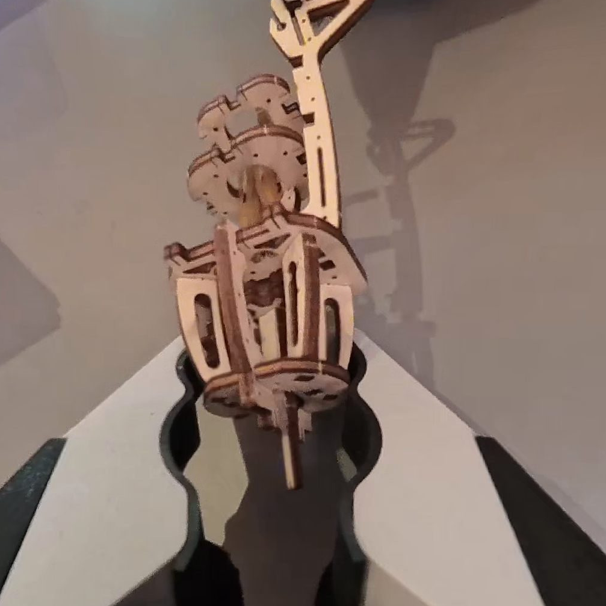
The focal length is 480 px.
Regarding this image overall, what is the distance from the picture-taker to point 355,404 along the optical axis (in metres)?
0.105

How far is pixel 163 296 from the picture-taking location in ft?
0.590

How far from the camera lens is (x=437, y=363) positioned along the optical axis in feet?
0.479

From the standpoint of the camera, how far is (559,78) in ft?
0.587

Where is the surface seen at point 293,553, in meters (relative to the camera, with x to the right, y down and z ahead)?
(-0.003, 0.074, 0.130)

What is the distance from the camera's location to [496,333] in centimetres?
14.6

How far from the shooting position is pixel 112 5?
0.259 m

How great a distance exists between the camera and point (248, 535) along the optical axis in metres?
0.135

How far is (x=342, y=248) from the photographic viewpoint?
11.0cm

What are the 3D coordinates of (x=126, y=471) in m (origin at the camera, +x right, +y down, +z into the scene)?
(-0.032, 0.030, 0.081)

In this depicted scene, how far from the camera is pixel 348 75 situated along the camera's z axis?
20.3 centimetres

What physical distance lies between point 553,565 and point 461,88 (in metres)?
0.163

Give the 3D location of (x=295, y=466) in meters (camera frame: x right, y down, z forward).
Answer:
(-0.002, 0.037, 0.103)
